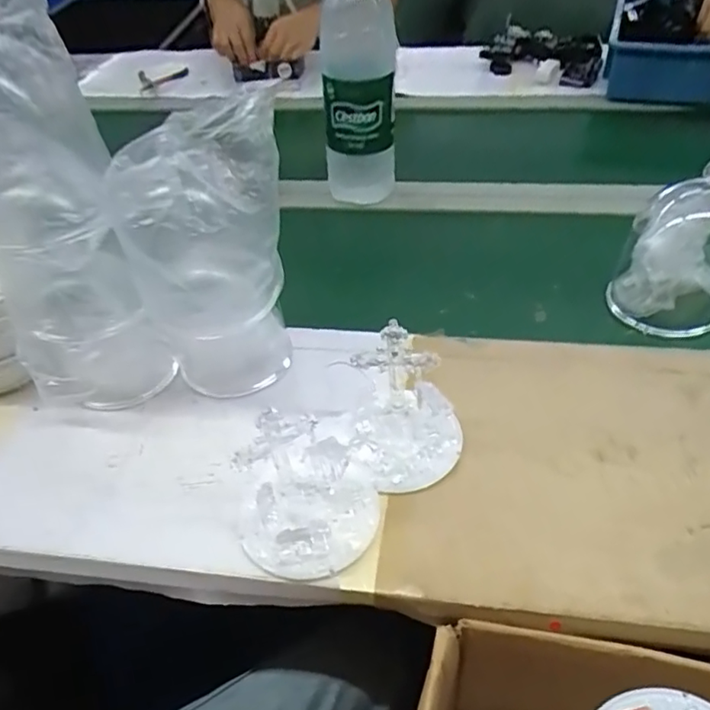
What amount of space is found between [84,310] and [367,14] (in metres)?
0.474

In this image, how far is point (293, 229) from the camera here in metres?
0.892

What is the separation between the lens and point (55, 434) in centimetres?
63.6

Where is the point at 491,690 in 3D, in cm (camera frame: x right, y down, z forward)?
(14.3, 35.3, 57.4)

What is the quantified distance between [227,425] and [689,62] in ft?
3.012

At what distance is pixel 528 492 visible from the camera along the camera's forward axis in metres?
0.552

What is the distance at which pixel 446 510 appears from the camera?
0.543 meters

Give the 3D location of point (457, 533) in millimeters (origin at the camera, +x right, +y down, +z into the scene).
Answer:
(94, 166, 525)

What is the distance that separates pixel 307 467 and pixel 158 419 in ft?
0.701

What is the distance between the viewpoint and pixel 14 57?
522 millimetres

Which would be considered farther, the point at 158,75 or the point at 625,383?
the point at 158,75

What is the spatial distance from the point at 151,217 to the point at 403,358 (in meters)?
0.247

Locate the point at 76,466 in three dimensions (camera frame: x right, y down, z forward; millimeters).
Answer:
(-291, 120, 605)

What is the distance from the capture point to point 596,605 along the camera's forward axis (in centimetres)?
46.1

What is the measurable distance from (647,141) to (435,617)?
3.159ft

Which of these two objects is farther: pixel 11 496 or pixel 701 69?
pixel 701 69

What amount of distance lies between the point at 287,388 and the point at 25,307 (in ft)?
0.915

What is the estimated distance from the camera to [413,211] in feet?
3.034

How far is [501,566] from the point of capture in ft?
1.628

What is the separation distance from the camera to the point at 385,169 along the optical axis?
2.970 feet

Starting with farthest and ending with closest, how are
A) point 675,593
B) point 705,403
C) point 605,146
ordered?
1. point 605,146
2. point 705,403
3. point 675,593

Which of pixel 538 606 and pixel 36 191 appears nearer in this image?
pixel 538 606

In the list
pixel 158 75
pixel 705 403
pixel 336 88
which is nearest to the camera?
pixel 705 403
